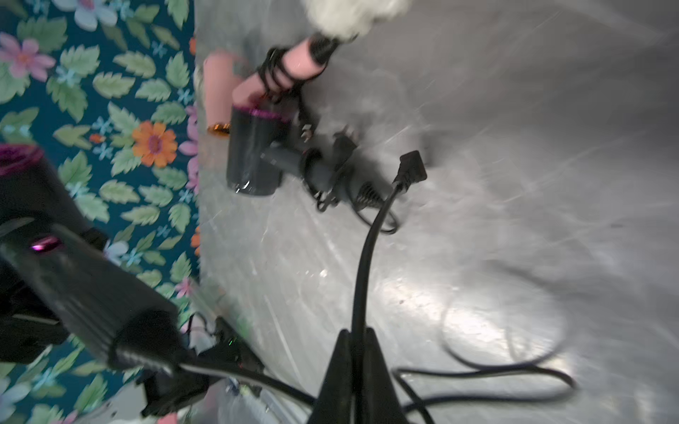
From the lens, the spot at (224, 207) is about fifty-three centimetres away.
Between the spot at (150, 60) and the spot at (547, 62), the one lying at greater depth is the spot at (150, 60).
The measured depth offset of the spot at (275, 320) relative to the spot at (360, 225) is fourteen centimetres.
